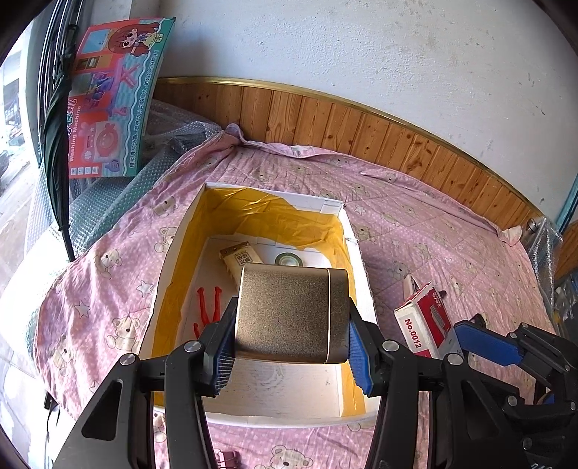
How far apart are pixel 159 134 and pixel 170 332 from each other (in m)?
0.541

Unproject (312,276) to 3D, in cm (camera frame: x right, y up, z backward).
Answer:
(1.1, -1.9, -10.4)

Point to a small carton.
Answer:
(239, 257)

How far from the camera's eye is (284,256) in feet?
1.323

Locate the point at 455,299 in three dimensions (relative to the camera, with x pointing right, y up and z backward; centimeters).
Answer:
(38.3, -14.5, -40.5)

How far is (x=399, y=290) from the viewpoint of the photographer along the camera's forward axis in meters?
0.404

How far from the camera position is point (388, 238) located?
508mm

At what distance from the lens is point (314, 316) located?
0.096 metres

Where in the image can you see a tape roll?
[289,260]

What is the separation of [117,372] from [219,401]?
9.05 inches

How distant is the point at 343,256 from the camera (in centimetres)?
32.9

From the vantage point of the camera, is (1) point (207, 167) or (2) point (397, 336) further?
(1) point (207, 167)

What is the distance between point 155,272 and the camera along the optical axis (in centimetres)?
32.9

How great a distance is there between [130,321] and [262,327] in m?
0.295

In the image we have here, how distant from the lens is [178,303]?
266mm

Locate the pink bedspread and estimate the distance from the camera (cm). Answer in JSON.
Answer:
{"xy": [421, 229], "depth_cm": 57.3}

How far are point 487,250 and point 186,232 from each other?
2.997 feet

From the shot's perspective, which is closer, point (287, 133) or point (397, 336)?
point (397, 336)

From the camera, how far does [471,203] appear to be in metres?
0.692

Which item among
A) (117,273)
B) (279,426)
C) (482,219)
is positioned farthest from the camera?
(482,219)
